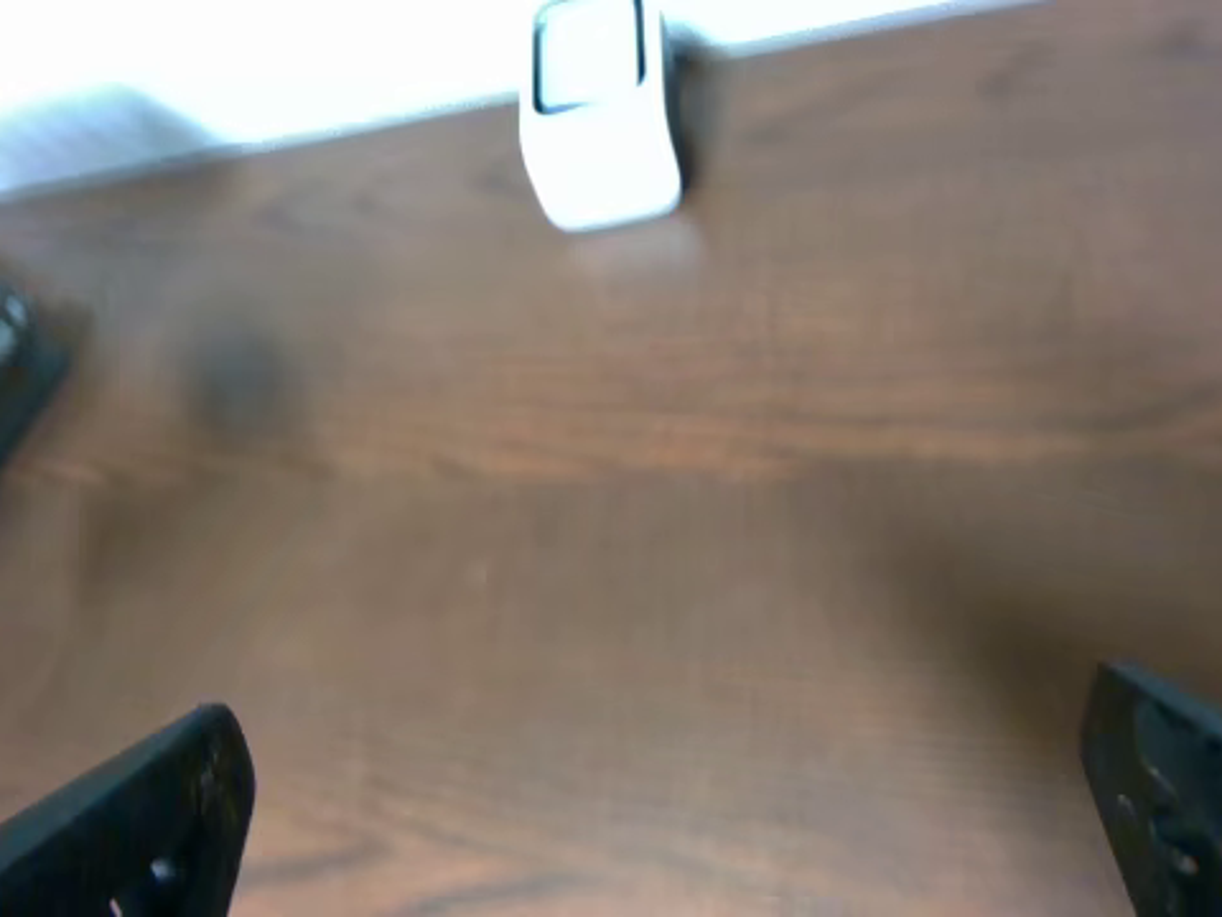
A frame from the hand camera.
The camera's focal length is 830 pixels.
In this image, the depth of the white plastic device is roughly 467 millimeters.
